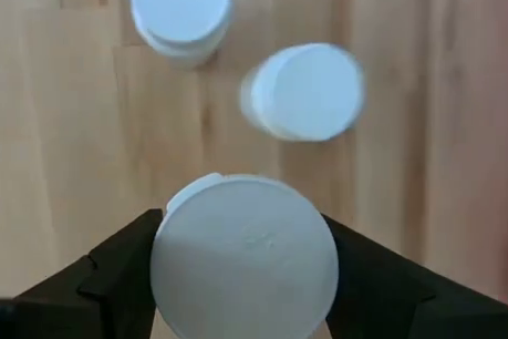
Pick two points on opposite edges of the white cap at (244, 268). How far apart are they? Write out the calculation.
Actual size ≈ 4.5 cm
Edges: (149, 263), (337, 273)
Apparent size = sqrt((337 - 149)^2 + (273 - 263)^2) = 188 px
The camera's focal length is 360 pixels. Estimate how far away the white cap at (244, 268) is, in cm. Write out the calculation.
Depth = focal length * actual size / apparent size = 360 * 4.5 / 188 = 8.6 cm
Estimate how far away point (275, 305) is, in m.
0.08
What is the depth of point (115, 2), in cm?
18.9
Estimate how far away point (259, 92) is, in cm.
14.9
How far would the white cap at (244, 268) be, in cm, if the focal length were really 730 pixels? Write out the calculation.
Depth = focal length * actual size / apparent size = 730 * 4.5 / 188 = 17.5 cm
